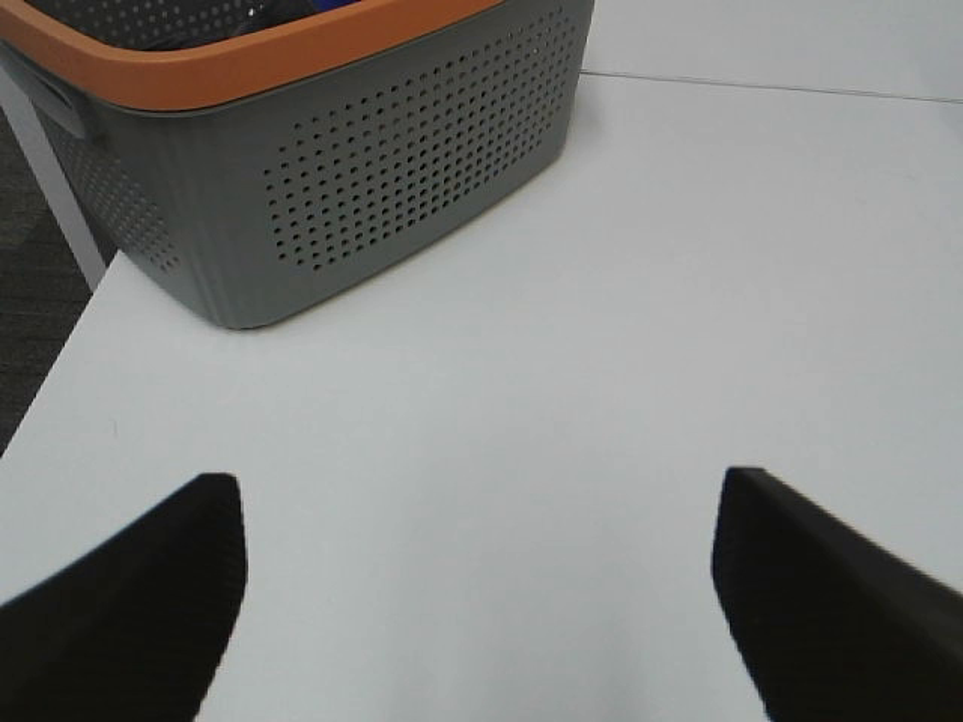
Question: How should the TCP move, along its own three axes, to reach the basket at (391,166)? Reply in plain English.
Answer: Looks like 47 mm left, 5 mm up and 353 mm forward.

